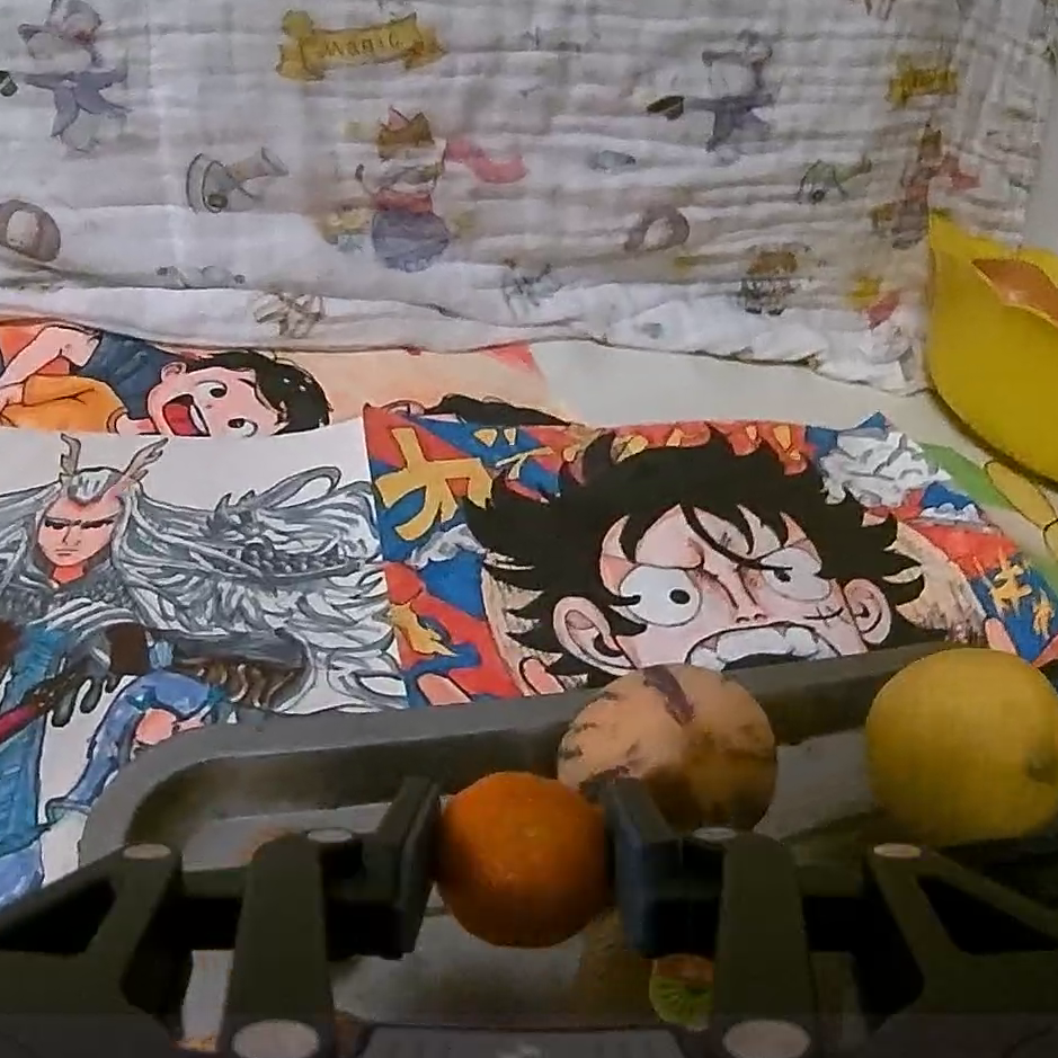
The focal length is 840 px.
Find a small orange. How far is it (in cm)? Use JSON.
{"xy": [523, 845], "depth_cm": 13.4}
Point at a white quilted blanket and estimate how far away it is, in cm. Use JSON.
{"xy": [322, 81], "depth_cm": 30.2}
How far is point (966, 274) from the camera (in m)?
0.374
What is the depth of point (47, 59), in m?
0.257
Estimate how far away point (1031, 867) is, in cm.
16.1
